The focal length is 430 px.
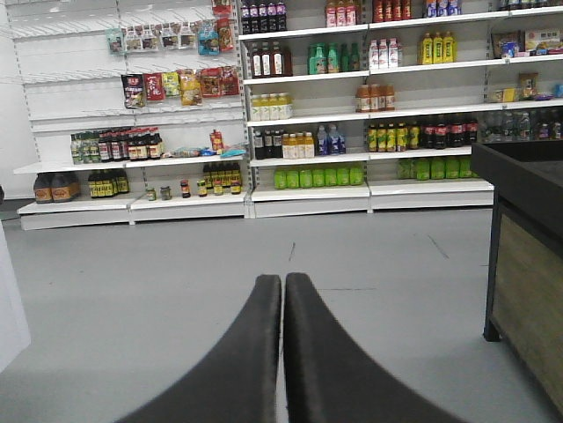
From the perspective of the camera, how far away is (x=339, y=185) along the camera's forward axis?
3.332m

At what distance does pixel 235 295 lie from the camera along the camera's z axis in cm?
209.3

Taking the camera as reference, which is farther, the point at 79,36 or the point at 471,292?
the point at 79,36

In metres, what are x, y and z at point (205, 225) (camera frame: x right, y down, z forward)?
(-0.551, 0.197, 3.153)

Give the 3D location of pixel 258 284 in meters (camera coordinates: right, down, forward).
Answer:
(-0.006, 0.021, 0.106)

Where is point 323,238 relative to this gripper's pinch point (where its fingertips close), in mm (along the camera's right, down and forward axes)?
(265, 226, 2627)

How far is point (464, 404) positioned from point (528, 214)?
608 mm

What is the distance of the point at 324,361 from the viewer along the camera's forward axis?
7.5 centimetres

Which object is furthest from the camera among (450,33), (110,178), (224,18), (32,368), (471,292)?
(110,178)

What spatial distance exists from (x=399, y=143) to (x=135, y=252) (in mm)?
1956

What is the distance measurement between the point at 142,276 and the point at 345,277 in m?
1.103

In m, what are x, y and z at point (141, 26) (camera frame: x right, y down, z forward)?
(-1.046, -1.277, 3.267)

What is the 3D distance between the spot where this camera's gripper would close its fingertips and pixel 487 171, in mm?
1459

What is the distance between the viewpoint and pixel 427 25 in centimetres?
303.5

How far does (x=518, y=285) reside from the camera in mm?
1372

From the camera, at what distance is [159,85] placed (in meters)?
3.361

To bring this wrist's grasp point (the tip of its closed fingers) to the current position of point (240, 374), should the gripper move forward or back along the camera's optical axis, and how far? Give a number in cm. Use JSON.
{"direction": "back", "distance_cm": 5.0}

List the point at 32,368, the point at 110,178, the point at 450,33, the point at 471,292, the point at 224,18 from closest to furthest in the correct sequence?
the point at 32,368
the point at 471,292
the point at 450,33
the point at 224,18
the point at 110,178

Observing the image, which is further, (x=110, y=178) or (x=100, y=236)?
(x=110, y=178)

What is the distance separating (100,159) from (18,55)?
1.049 meters

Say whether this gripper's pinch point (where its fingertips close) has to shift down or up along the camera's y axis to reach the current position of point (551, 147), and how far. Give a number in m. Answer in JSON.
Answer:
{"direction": "up", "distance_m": 0.202}

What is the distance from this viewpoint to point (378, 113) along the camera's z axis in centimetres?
307.3

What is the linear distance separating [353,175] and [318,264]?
1114 millimetres

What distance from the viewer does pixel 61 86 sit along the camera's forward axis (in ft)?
11.359

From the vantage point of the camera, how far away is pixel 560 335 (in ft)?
3.699

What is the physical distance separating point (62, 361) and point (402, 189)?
236.4cm
